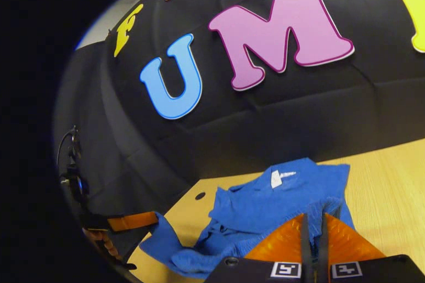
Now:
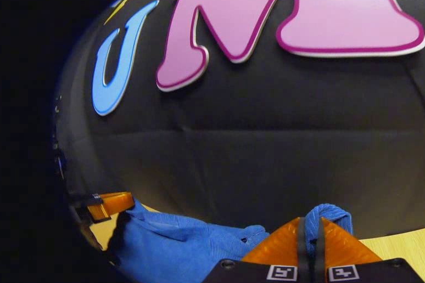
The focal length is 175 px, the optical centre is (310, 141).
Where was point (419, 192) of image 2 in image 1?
[379, 116]
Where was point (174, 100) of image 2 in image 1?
[248, 93]
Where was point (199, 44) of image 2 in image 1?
[256, 65]
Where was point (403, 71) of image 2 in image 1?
[347, 62]
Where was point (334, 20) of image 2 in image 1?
[315, 48]
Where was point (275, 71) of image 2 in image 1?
[297, 74]
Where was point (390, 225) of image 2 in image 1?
[372, 138]
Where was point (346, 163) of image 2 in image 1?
[336, 105]
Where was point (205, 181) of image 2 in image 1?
[271, 131]
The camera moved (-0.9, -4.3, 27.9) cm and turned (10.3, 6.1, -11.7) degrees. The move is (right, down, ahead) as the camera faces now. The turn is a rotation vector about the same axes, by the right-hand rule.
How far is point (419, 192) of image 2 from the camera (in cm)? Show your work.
Same point in image 1: (379, 116)
Lens distortion: too large to triangulate
Depth by eye ~ 20.8 cm
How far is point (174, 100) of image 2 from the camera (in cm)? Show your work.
Same point in image 1: (248, 93)
Lens distortion: too large to triangulate
Depth by eye ~ 18.9 cm
